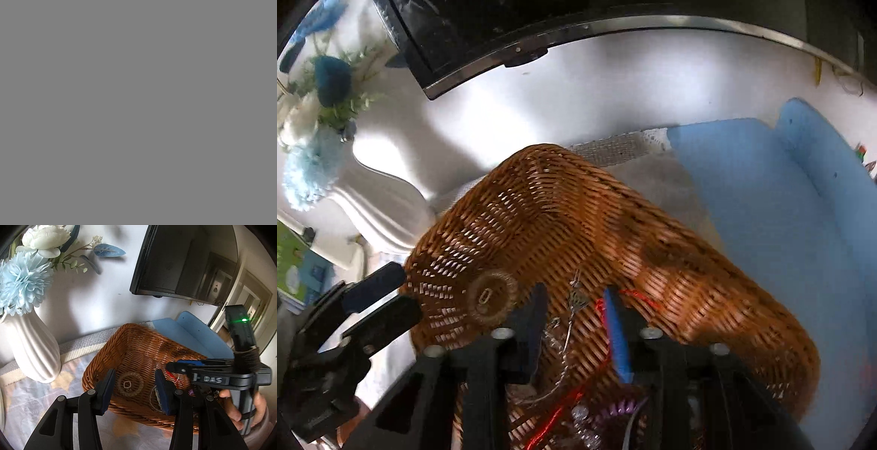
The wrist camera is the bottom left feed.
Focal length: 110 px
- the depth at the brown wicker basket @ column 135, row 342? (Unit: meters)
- around 0.261 meters
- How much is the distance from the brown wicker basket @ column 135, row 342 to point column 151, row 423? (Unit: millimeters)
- around 187 millimeters
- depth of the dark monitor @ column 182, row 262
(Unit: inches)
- around 5.9 inches
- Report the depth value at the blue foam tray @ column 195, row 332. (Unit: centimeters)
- around 42.7 centimeters
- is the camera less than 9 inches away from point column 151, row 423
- yes
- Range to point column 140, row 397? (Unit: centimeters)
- around 17.7 centimeters
